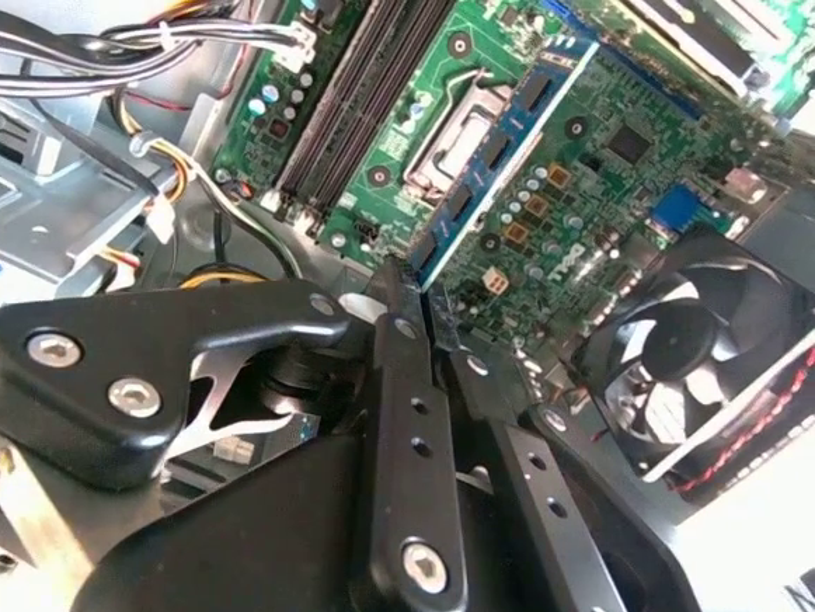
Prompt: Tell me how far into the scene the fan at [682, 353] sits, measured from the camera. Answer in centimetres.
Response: About 23.5 centimetres.

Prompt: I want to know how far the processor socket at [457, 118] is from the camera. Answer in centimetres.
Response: About 28.1 centimetres.

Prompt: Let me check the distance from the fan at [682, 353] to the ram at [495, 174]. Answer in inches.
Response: About 5.5 inches.

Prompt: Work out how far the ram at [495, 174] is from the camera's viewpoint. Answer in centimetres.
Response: About 15.3 centimetres.

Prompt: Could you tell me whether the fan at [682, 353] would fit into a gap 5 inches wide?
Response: Yep.

